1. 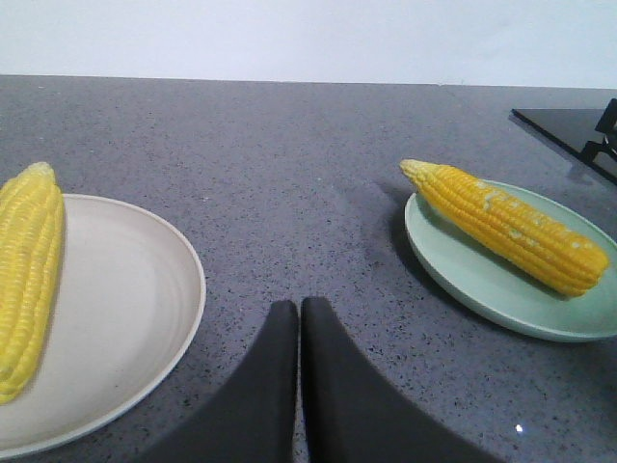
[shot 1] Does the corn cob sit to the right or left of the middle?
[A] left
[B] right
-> [B] right
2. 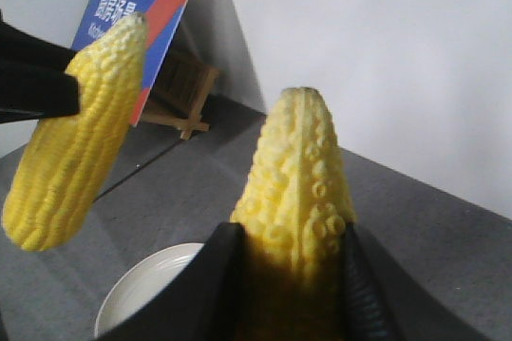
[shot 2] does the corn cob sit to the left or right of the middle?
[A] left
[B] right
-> [A] left
